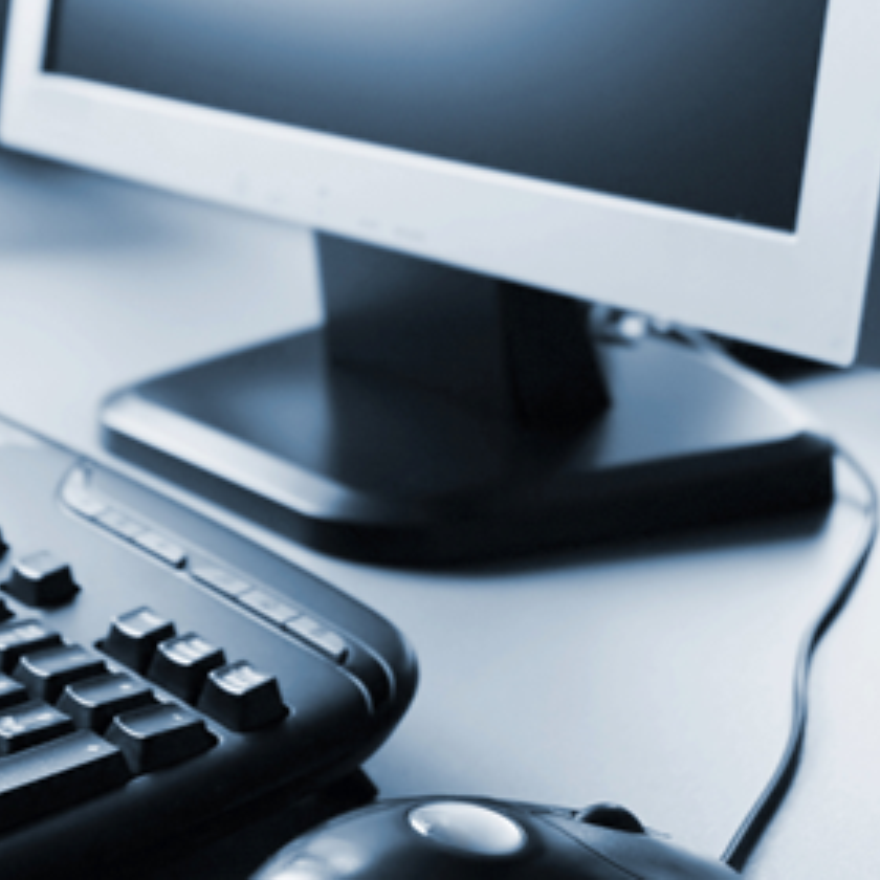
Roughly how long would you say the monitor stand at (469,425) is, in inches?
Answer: 7.6 in.
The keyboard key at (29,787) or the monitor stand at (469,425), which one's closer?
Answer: The keyboard key.
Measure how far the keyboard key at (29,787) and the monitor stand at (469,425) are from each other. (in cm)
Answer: 23.0 cm.
